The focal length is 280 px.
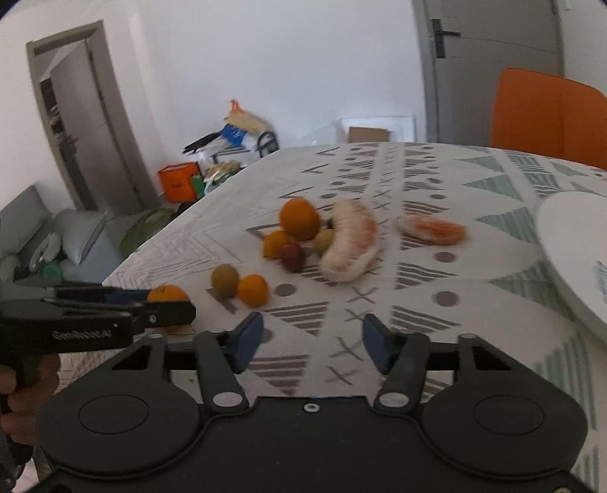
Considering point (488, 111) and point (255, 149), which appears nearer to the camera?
point (488, 111)

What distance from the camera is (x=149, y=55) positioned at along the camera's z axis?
168.9 centimetres

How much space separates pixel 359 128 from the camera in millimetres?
1575

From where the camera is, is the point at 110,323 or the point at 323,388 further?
the point at 323,388

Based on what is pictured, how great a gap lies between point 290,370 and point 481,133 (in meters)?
1.67

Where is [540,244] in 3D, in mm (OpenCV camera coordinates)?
(164, -5, 155)

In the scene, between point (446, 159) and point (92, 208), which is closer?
point (446, 159)

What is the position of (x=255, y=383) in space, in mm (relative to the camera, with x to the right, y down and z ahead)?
(-35, 83, 161)

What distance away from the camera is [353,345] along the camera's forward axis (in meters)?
0.17

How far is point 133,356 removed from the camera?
0.07 metres

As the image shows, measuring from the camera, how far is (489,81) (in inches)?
43.48

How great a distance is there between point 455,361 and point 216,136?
83.21 inches

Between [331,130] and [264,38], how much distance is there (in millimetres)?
787

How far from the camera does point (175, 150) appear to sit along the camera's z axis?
2234mm

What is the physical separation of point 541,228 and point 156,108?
2.72 m

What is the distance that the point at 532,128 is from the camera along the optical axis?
482mm

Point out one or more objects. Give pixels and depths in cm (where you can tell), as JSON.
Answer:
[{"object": "white bowl", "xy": [569, 243]}, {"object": "dark red fruit", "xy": [292, 257], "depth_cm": 23.4}, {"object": "yellow-green fruit", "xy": [225, 280], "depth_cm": 22.4}]

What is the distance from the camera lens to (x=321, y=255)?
238 millimetres
